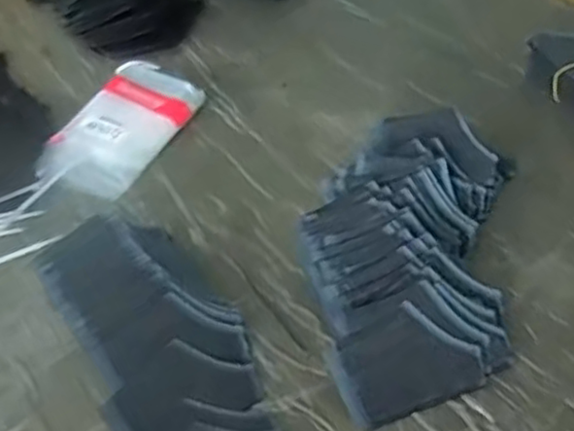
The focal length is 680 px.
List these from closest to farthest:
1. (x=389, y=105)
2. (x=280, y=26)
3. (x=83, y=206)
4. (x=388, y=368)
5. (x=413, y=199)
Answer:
(x=388, y=368) < (x=413, y=199) < (x=83, y=206) < (x=389, y=105) < (x=280, y=26)

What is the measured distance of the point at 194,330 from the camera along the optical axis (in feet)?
1.750

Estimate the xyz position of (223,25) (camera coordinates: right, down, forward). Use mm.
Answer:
(-77, -233, 839)

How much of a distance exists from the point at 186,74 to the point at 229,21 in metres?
0.106

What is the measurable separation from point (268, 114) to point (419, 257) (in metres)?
0.271

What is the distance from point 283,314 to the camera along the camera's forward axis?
561 millimetres

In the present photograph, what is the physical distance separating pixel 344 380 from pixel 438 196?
0.598 feet

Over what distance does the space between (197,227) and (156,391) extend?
0.172 m

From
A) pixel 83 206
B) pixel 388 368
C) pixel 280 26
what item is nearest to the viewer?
pixel 388 368

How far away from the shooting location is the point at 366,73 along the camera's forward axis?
2.465ft

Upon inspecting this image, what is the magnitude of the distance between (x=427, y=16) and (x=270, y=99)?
223mm

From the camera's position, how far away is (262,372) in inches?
20.79

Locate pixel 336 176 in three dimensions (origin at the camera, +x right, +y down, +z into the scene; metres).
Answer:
(0.044, -0.034, 0.601)

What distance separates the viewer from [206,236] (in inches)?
24.50

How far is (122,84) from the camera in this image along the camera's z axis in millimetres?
736

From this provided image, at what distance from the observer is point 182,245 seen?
0.616m

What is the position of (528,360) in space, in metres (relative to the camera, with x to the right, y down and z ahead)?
(0.183, 0.110, 0.508)

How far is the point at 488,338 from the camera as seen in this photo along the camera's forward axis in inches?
20.10

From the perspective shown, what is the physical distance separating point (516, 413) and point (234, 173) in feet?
1.122

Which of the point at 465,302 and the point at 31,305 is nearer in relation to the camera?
the point at 465,302

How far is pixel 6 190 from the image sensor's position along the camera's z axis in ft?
2.209

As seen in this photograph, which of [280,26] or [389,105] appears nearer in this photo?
[389,105]

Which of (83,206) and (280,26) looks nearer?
(83,206)
